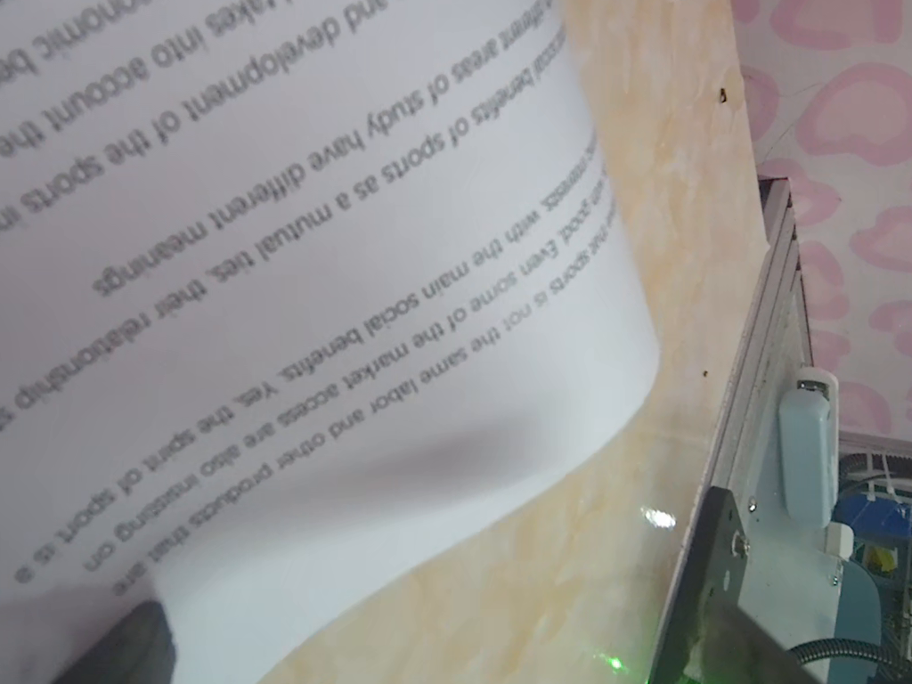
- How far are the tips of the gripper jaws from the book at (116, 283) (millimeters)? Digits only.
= 69
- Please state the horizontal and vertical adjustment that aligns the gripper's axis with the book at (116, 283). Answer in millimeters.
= 45 to the left, then 50 up
